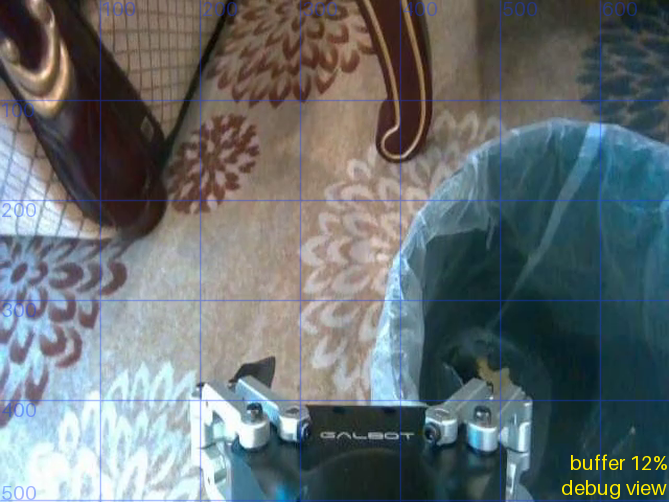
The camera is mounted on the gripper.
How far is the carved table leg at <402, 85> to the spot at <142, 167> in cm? 46.8 cm.
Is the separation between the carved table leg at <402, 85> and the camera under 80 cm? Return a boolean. True
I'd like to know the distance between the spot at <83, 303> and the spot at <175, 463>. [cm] 33.1 cm.
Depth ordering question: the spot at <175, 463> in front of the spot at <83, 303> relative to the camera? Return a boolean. True
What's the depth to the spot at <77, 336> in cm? 57.8 cm.
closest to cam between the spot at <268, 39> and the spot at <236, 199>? The spot at <236, 199>.
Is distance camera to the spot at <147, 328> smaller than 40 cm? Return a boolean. False
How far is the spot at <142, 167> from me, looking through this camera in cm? 60.7 cm.
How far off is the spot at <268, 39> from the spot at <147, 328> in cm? 57.3 cm.
